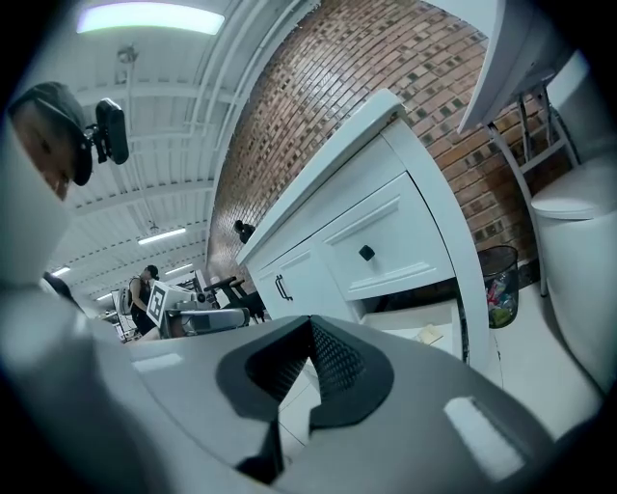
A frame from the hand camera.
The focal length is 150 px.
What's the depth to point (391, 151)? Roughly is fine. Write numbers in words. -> Nine inches
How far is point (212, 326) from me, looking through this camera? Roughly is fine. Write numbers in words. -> Seven inches
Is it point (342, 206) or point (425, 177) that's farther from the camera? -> Point (342, 206)
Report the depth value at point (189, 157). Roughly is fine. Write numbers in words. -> Seventy-one inches
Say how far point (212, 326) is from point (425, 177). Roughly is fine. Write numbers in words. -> Sixteen inches
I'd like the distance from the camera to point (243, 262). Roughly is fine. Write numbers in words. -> Thirty-three inches
